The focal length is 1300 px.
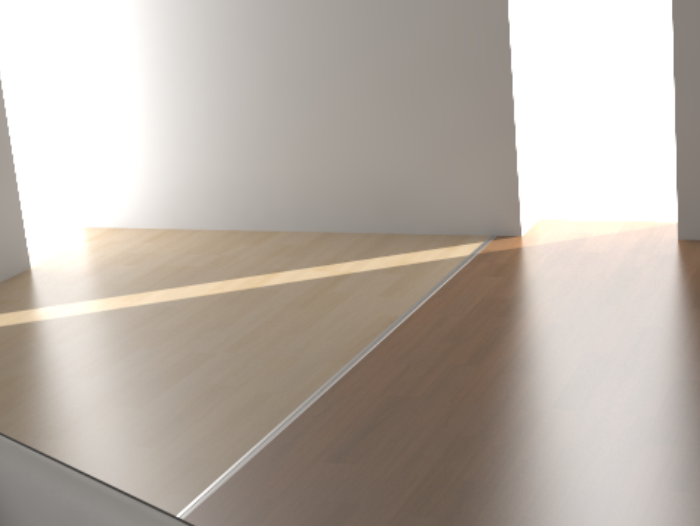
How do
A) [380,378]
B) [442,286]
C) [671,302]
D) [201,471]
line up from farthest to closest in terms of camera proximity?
[442,286] → [671,302] → [380,378] → [201,471]

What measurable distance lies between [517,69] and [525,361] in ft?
5.99

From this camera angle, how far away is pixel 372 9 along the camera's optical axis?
575 cm

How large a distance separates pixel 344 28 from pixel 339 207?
835mm

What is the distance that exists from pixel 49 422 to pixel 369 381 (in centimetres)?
100

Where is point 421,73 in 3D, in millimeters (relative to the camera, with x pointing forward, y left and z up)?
(5742, -316, 839)

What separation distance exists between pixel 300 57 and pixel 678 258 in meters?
1.96

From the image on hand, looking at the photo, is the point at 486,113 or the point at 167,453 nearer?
the point at 167,453

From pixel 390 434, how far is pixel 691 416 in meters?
0.87

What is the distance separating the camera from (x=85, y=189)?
6.63 m

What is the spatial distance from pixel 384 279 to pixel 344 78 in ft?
3.55

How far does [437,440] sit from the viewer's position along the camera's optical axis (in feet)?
12.2

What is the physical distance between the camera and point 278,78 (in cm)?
603

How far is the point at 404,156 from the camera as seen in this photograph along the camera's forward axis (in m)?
5.89

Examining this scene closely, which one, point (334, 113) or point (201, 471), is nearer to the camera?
point (201, 471)

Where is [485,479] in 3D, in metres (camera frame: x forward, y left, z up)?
(3.44, -0.36, -0.57)

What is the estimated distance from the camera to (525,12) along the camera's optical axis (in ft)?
18.8

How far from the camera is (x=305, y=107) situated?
6016 millimetres

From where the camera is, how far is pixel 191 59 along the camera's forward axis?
6179mm

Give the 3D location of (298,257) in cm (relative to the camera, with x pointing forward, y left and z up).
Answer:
(577, 23, 3)

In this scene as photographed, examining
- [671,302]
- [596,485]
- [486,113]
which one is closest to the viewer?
[596,485]

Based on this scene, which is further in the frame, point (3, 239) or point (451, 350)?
point (3, 239)

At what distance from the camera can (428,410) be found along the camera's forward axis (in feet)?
12.9
